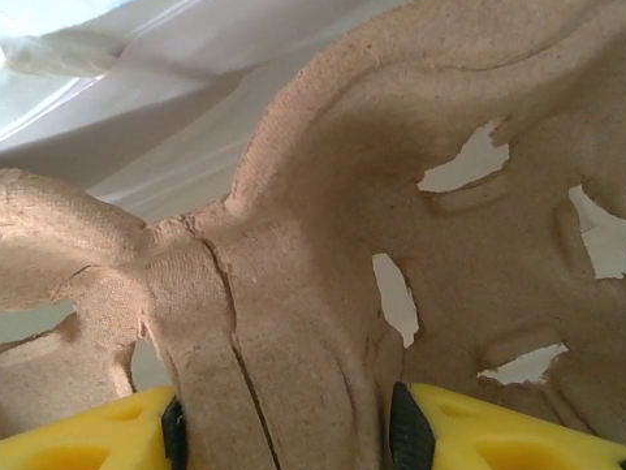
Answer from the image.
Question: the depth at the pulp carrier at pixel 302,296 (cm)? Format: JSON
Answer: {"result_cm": 7.7}

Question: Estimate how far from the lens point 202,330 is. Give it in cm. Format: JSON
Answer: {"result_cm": 7.6}

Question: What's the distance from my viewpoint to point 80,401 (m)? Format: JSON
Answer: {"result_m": 0.109}

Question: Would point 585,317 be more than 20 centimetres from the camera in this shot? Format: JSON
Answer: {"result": false}

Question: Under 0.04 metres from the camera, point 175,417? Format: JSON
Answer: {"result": false}

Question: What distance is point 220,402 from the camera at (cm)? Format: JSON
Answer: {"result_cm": 7.5}

